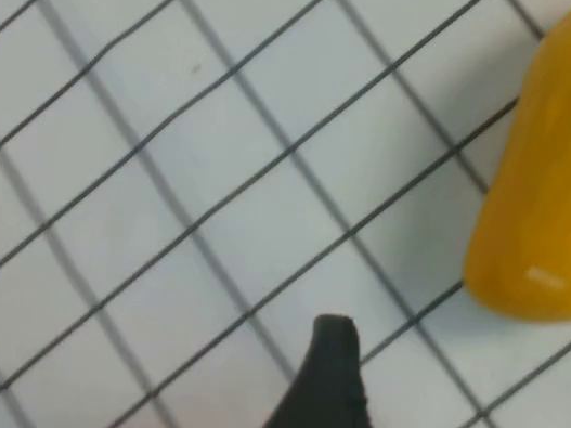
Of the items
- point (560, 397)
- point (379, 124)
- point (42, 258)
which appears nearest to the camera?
point (560, 397)

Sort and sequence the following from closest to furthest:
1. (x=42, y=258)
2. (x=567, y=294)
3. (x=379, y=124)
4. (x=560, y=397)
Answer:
(x=567, y=294)
(x=560, y=397)
(x=379, y=124)
(x=42, y=258)

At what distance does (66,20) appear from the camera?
289 millimetres

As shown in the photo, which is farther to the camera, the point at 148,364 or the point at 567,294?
the point at 148,364

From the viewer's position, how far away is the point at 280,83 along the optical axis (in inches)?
10.50

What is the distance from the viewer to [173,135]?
0.273 meters

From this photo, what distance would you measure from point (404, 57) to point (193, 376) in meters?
0.150

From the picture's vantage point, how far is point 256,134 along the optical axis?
266 mm

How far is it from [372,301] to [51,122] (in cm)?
15.5

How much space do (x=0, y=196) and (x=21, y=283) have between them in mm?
39

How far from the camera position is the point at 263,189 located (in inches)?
10.34

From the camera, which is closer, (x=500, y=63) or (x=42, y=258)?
(x=500, y=63)

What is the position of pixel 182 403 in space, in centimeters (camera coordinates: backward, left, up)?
(-25.9, 4.1, -7.5)

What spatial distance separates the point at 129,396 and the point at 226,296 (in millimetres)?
56

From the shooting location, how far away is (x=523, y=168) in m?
0.202

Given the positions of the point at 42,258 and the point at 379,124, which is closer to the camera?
the point at 379,124

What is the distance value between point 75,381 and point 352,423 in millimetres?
219

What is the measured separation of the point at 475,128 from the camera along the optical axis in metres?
0.250

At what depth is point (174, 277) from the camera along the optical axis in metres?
0.265

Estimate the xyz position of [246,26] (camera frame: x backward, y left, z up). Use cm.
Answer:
(-27.2, 1.6, 7.7)

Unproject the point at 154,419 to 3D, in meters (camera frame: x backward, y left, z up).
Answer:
(-0.260, 0.052, -0.082)

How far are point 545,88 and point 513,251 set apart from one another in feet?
0.168

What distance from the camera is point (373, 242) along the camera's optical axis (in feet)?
0.826
